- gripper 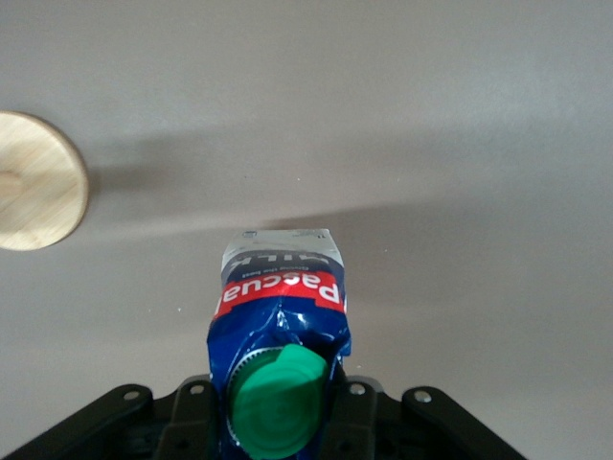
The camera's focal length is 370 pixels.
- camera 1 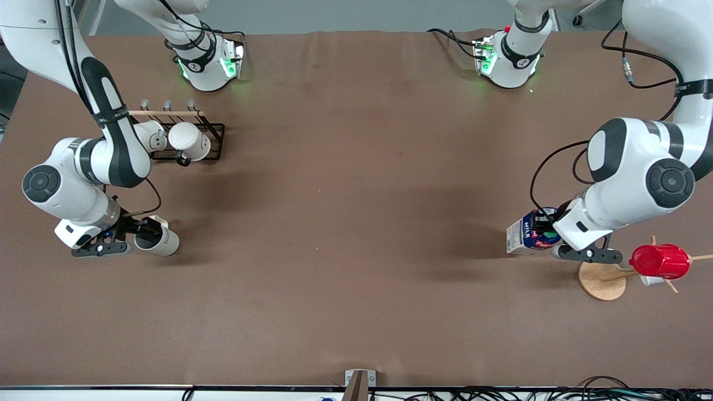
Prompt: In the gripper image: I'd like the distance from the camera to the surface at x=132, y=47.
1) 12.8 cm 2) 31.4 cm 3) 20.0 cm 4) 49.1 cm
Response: 2)

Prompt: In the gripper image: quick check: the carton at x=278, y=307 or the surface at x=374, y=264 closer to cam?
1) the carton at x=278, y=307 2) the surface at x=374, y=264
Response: 1)

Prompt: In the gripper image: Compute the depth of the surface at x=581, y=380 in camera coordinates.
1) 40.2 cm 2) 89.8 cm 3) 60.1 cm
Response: 1)

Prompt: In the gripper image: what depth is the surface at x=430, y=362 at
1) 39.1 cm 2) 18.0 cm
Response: 1)

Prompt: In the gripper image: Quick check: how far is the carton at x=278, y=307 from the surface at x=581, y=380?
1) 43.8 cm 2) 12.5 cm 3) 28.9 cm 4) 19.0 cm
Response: 1)

